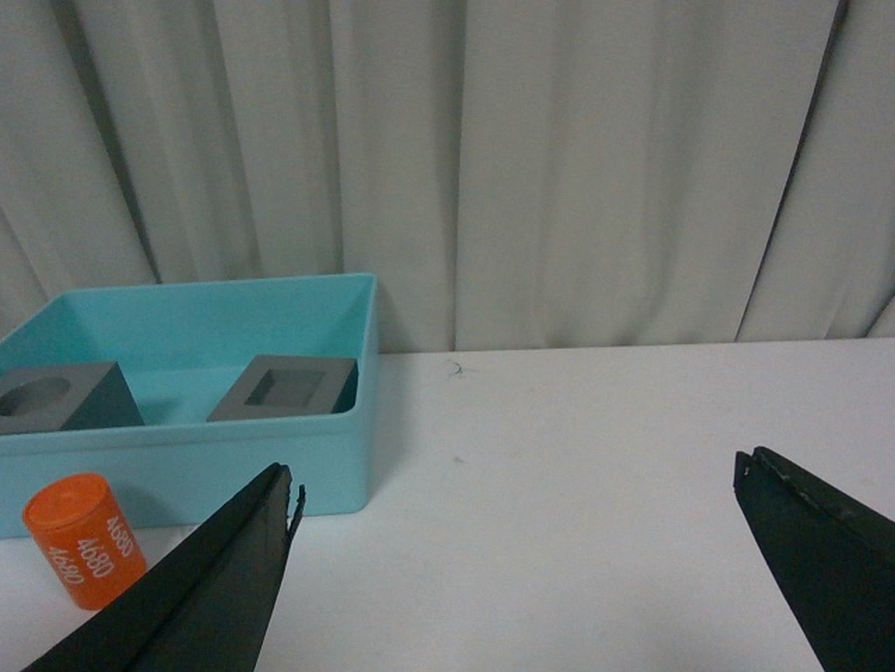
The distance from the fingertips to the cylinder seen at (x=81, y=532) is 34 centimeters.
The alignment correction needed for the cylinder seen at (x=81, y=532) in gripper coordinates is 23 centimeters to the left and 20 centimeters down.
